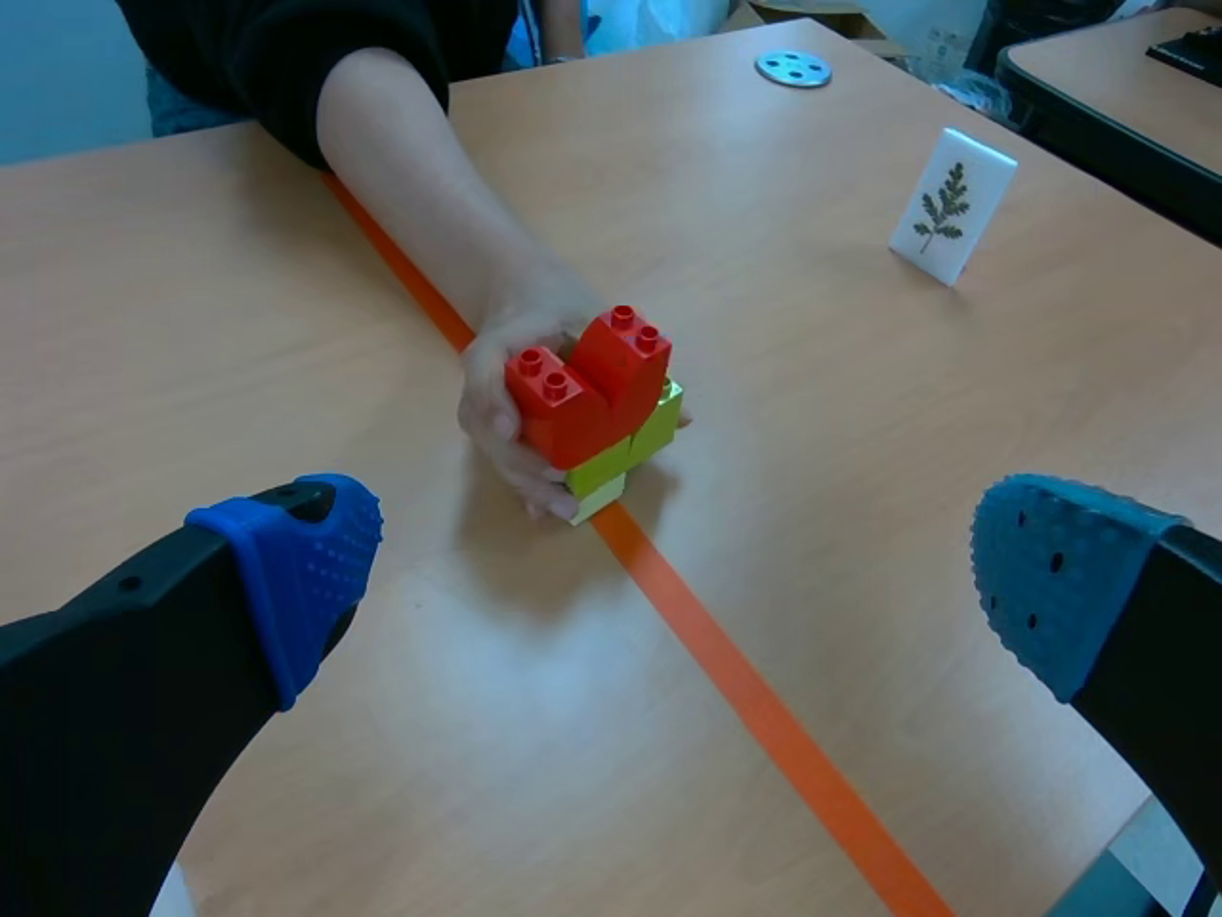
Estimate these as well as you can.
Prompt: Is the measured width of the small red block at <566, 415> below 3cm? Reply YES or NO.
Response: NO

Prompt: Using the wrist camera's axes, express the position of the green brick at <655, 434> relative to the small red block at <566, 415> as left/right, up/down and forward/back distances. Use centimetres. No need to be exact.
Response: right by 4 / down by 0 / forward by 7

